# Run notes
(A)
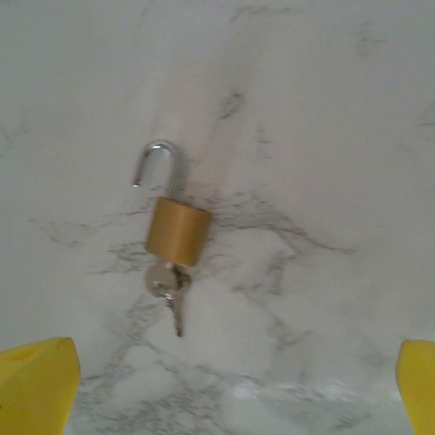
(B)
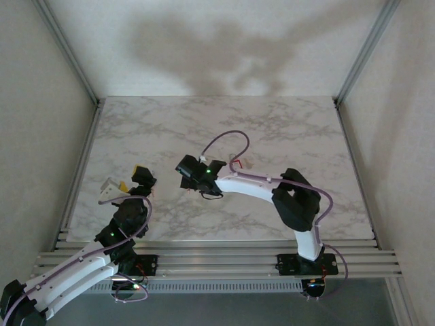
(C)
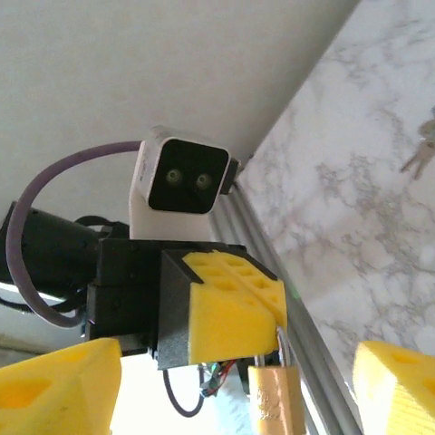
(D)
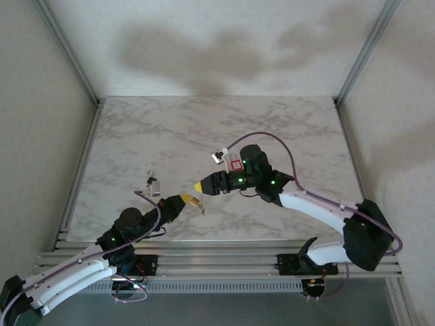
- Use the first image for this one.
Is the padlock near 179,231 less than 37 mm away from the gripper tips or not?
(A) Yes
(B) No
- B
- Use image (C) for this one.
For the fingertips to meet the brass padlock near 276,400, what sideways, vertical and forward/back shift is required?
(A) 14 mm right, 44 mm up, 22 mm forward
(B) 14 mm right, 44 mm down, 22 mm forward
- B
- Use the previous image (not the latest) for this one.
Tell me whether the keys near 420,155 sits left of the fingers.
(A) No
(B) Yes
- A
